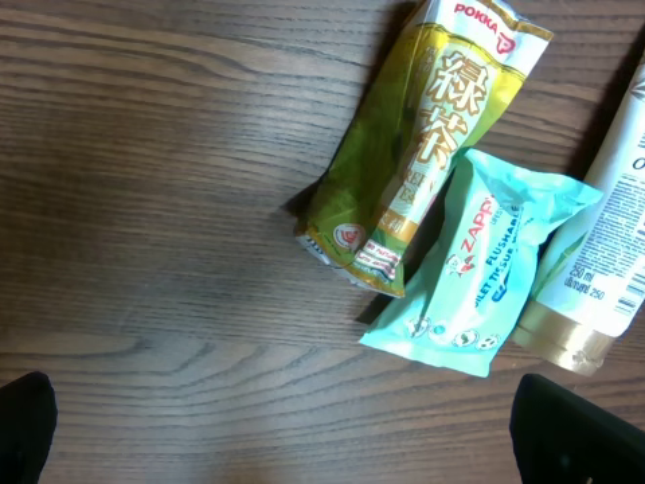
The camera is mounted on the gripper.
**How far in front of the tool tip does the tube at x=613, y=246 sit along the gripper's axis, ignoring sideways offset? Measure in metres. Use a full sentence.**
Ignoring sideways offset, the tube at x=613, y=246 is ahead of the fingertips along the gripper's pointing direction by 0.120 metres.

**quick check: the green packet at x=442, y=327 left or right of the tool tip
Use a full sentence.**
Measured against the claw, the green packet at x=442, y=327 lies right.

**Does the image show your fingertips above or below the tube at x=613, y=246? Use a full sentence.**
The fingertips appear below the tube at x=613, y=246 in the image.

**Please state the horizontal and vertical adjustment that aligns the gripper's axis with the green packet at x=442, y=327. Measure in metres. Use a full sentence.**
It's 0.089 metres right and 0.069 metres down in the gripper's frame.

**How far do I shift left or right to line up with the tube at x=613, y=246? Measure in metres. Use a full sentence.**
Lining my fingers up with the tube at x=613, y=246 takes a sideways move of 0.167 metres right.

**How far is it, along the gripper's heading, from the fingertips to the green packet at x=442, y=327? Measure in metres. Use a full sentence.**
Projected onto the approach axis, the distance from the fingertips to the green packet at x=442, y=327 comes to 0.118 metres.

